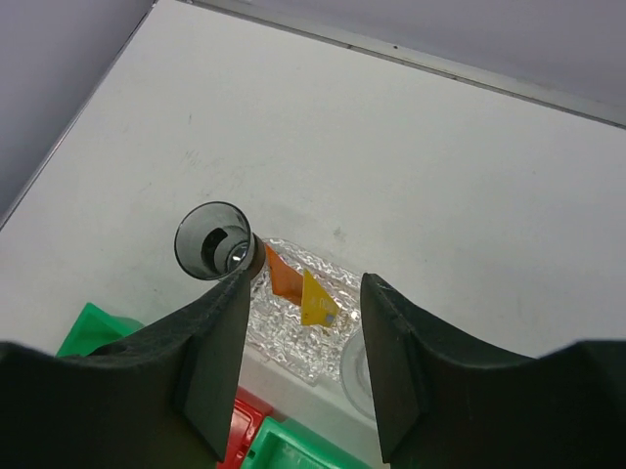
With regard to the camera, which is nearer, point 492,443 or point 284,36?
point 492,443

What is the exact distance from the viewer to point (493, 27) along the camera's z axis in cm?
46.5

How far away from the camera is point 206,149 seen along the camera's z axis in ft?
1.826

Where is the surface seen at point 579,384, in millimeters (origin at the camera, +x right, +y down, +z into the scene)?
(24, 14, 34)

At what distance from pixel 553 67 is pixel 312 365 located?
0.468m

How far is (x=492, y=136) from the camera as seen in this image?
0.479 metres

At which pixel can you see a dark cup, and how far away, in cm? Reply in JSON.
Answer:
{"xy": [213, 241], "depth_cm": 44.7}

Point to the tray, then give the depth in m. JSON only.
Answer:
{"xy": [284, 327], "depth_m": 0.457}

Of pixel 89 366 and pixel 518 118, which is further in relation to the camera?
pixel 518 118

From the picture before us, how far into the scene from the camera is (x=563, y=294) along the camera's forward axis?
0.411 meters

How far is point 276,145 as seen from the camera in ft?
1.759

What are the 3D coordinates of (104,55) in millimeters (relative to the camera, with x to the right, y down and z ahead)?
(-371, -320, 684)

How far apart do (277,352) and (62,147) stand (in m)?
0.485

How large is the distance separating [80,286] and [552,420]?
0.603 meters

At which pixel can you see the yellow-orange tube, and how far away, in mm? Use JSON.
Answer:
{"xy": [318, 303], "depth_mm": 338}

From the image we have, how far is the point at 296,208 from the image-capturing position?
50.2 cm

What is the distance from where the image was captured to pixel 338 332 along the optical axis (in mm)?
444

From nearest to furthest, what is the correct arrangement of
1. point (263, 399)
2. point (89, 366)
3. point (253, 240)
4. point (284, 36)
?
point (89, 366) < point (253, 240) < point (263, 399) < point (284, 36)

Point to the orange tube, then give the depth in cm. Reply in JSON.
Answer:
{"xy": [285, 277], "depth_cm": 34.2}

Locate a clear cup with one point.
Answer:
(354, 363)

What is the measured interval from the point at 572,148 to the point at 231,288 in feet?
1.607

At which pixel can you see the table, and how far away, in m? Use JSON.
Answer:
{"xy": [440, 166], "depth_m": 0.480}

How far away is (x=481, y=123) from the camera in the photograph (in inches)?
19.16
